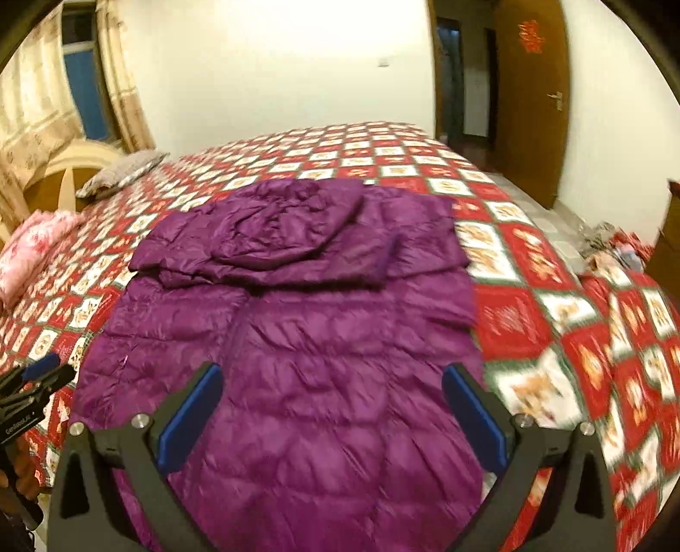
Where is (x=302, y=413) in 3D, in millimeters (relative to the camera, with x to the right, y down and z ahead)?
(-28, 104, 182)

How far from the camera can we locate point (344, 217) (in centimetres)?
32.9

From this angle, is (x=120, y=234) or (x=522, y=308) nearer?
(x=522, y=308)

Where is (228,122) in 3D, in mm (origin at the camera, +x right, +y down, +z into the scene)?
(-943, -1342, 1870)

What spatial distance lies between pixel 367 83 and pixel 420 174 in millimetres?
1842

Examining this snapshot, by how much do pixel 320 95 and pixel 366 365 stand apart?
224.6 cm

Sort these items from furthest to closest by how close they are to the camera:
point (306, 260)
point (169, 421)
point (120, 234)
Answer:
point (120, 234) > point (306, 260) > point (169, 421)

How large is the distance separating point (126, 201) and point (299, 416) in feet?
3.316

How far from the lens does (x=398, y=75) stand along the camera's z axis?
1.701m

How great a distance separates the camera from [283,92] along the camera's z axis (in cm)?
176.6

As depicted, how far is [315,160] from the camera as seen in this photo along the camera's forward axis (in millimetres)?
639

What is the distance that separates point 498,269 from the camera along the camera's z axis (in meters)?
0.281

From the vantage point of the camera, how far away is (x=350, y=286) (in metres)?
0.269

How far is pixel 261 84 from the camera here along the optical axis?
5.552 feet

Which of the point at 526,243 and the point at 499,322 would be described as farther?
the point at 526,243

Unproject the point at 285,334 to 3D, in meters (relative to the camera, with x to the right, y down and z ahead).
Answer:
(-0.049, 0.053, 0.236)

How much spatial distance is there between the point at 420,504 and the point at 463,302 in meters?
0.185

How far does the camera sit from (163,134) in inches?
70.80

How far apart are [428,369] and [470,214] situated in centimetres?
28.9

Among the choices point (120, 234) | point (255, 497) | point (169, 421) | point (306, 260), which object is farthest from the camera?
point (120, 234)

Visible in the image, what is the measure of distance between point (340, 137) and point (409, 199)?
1.928ft

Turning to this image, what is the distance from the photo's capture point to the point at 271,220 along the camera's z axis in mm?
339

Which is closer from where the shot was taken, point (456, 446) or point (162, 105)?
point (456, 446)
